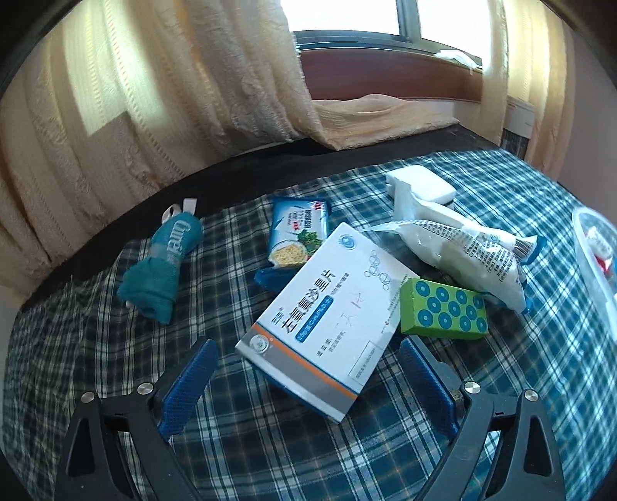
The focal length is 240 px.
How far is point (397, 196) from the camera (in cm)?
18.7
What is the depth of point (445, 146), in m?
0.311
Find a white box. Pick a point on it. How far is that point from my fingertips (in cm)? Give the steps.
Where the fingertips would meet: pixel (310, 333), depth ≈ 13.1 cm
White box: pixel (320, 340), depth ≈ 11.5 cm
Forward = object depth - fingertip depth = 11.5 - 13.1 = -1.6 cm
Right of the fingertips ≈ 0.5 cm
Down from the fingertips ≈ -0.1 cm
Distance = √(forward² + right² + down²) = √((-1.6)² + 0.5² + (-0.1)²) = 1.7 cm
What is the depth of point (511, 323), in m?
0.125
